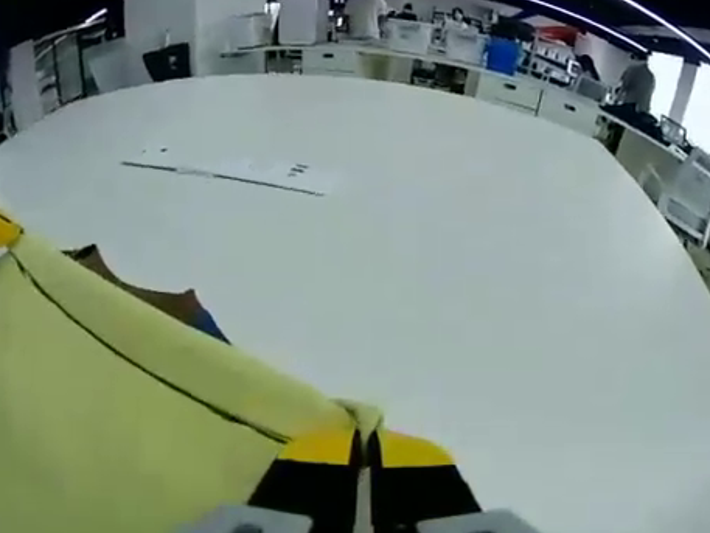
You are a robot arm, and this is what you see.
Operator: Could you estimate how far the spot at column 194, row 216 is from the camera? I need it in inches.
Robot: 9.3 inches
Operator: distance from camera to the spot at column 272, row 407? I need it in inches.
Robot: 4.9 inches
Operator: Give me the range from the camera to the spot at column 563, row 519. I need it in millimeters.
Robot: 87 millimeters
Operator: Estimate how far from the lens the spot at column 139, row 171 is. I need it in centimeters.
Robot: 30.8 centimeters
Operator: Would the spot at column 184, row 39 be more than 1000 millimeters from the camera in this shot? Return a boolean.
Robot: true
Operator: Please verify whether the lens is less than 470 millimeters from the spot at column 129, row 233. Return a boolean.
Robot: true
